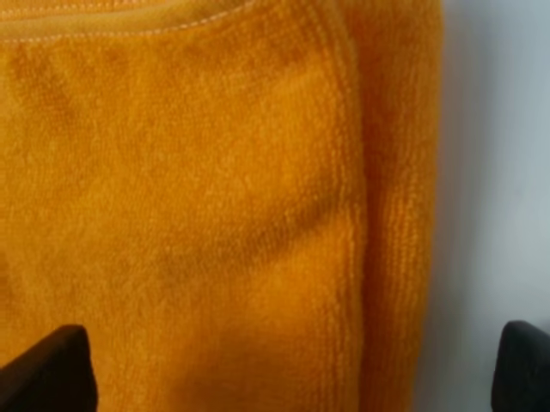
Operator: Camera-to-surface at (x=353, y=262) range? Round it.
Robot: 12 cm
Operator: Camera-to-surface at (x=204, y=365) range? Round it.
Robot: 14 cm
Operator: Camera-to-surface at (x=376, y=325) range? Round it.
Robot: 12 cm
Operator: Camera-to-surface at (x=178, y=176) range? Round it.
Robot: 13 cm
Operator: Camera-to-surface at (x=374, y=97) range? Round it.
Robot: 11 cm
Operator: Camera-to-surface at (x=217, y=133) range? Round it.
Robot: 13 cm
Operator: Report the point-to-point distance between the surface at (x=376, y=325) and the surface at (x=178, y=176). Round it.
Robot: 6 cm
Operator: Please report the distance between the lens and the surface at (x=410, y=63). Round it.
Robot: 11 cm
